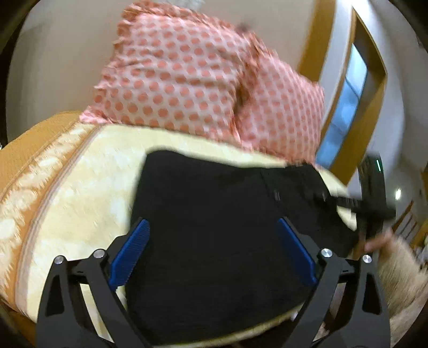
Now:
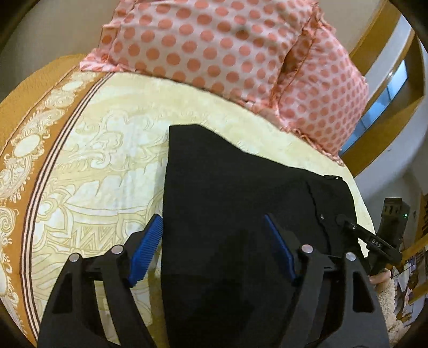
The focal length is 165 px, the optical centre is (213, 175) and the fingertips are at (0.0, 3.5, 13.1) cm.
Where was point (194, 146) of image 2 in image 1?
[165, 165]
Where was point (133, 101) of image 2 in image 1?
[120, 140]
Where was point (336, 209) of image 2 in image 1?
[300, 185]
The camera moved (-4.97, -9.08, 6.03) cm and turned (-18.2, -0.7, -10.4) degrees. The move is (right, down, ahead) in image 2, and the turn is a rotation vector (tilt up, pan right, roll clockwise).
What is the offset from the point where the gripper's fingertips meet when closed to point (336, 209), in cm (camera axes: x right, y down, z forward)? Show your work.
In image 1: (300, 185)
Lens distortion: too large to triangulate
Depth ≈ 21.7 cm
Right of the camera ≈ 20.9 cm
Down from the camera ≈ 5.8 cm
Offset = (right, down, depth) − fingertips = (20.9, 5.8, 21.7) − (0.0, 3.5, 13.1) = (20.9, 2.3, 8.6) cm
Would closing now pinch that exact spot? no
